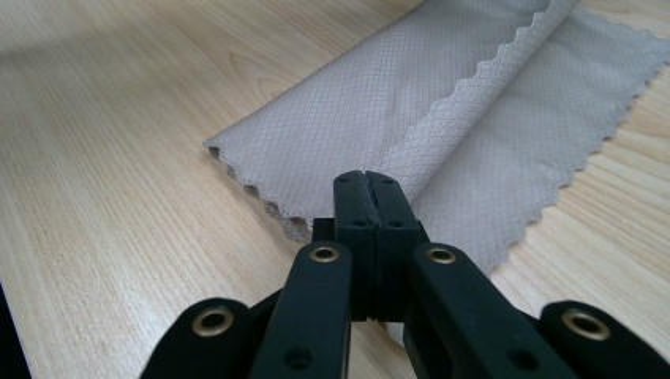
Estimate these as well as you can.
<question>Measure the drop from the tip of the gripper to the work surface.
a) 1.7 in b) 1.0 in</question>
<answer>b) 1.0 in</answer>
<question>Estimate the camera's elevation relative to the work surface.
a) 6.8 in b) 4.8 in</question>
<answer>b) 4.8 in</answer>
